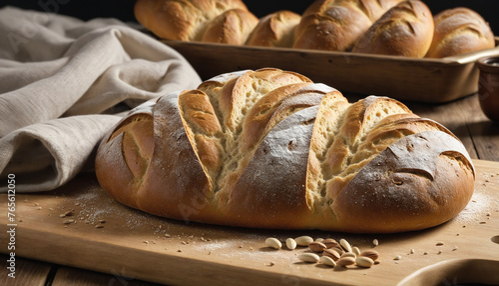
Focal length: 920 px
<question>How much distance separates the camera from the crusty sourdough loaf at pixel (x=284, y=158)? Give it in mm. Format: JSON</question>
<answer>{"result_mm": 688}</answer>
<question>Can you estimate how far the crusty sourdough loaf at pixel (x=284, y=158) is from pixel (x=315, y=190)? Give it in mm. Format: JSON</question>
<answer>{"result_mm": 33}</answer>
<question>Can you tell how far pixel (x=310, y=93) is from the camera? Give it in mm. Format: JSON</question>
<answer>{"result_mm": 741}</answer>
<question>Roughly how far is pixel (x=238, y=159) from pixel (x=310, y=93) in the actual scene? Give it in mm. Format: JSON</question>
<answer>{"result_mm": 84}</answer>
